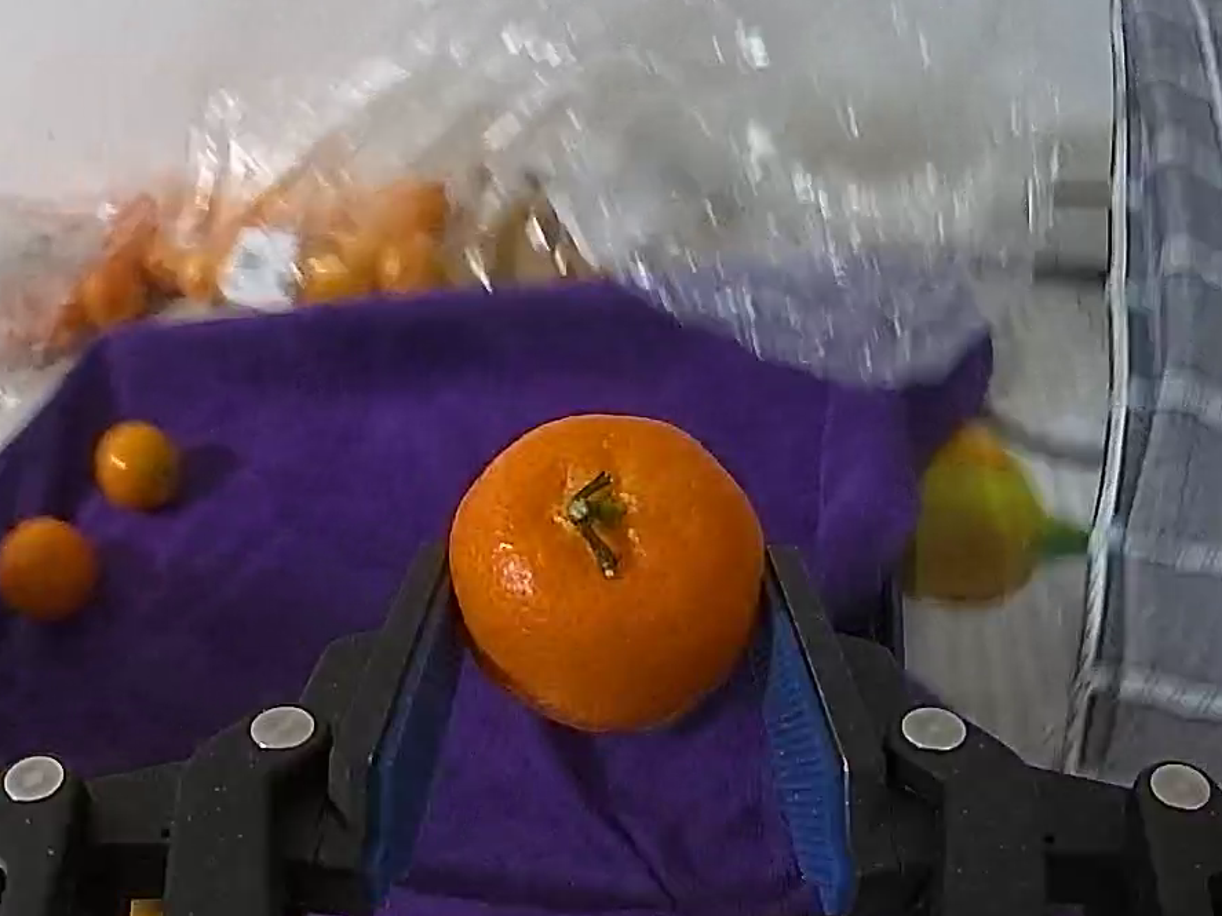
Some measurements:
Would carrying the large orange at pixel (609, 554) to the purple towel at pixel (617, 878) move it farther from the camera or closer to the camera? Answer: farther
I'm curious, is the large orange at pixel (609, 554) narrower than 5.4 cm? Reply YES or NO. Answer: YES.
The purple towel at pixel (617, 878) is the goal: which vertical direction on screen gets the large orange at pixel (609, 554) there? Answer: down
